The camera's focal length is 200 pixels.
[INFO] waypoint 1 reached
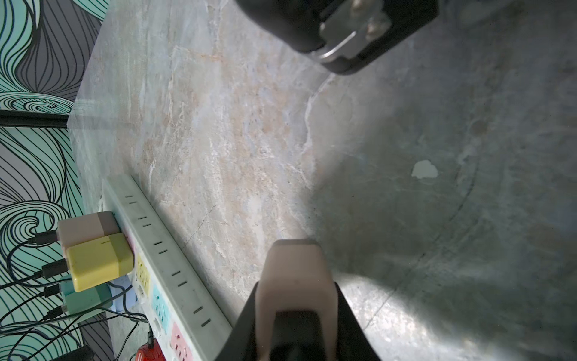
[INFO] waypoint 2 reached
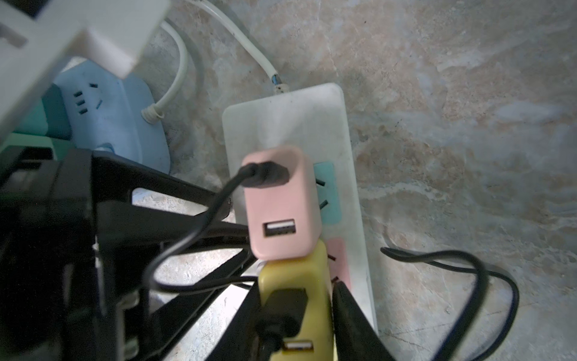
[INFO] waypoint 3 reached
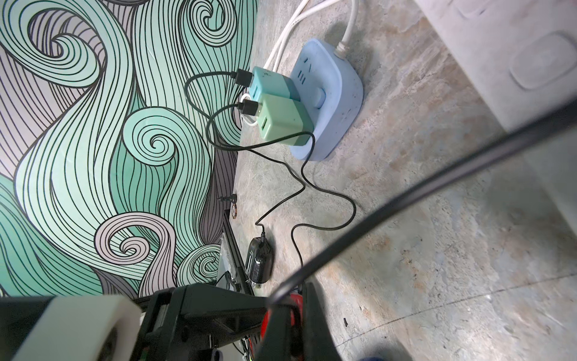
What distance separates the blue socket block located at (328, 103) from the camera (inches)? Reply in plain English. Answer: Depth: 6.9 in.
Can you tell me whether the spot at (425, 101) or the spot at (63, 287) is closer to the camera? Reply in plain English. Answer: The closer one is the spot at (425, 101).
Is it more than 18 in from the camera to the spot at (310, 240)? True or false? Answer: False.
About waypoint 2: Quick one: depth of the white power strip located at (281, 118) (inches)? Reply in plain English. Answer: Roughly 4.9 in.
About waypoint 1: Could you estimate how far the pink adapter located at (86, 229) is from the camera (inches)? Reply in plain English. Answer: Around 8.8 in.
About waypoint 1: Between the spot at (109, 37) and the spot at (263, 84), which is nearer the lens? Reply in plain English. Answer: That's the spot at (263, 84).
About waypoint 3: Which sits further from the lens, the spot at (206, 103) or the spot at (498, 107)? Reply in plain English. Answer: The spot at (206, 103) is farther.
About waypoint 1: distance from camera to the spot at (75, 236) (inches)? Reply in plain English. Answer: Roughly 8.4 in.
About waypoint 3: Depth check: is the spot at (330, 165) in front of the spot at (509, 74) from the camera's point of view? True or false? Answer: False.
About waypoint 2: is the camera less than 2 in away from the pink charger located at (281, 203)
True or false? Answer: False.
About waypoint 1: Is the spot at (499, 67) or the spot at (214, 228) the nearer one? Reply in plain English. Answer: Should be the spot at (499, 67).
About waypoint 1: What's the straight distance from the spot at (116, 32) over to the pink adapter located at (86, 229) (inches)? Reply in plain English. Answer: Close to 9.1 in.
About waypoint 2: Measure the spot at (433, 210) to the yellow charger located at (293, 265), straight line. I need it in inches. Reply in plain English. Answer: Estimated: 4.6 in.
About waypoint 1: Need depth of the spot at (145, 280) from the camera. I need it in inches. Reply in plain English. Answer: Around 8.2 in.
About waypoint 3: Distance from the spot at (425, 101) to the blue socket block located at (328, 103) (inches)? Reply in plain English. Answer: Best guess: 2.8 in.
